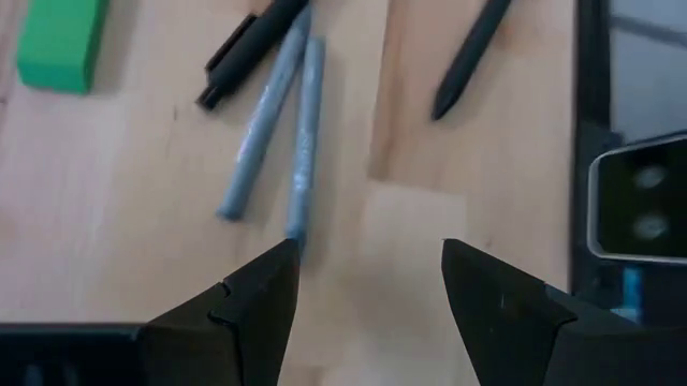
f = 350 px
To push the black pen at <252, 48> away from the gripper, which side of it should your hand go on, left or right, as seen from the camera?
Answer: right
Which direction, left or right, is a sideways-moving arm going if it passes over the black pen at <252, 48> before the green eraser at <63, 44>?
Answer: left
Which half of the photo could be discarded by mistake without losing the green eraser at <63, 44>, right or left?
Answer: right
